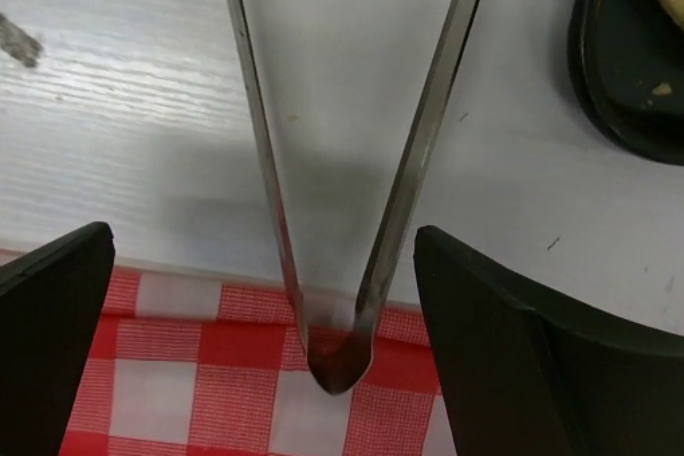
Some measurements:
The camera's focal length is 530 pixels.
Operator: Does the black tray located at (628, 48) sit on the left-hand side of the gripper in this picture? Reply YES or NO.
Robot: NO
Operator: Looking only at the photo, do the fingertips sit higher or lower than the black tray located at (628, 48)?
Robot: lower
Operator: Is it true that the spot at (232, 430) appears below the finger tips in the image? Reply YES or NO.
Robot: YES
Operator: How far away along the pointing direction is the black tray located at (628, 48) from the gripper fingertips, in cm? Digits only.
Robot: 6.0
